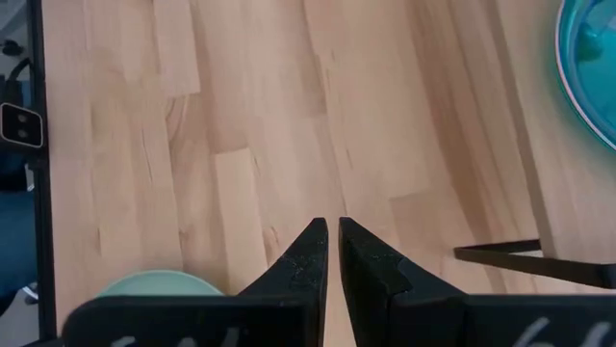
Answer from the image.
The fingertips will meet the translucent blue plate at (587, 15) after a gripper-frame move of 15.7cm right, 8.0cm up and 11.1cm forward.
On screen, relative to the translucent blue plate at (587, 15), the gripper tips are lower.
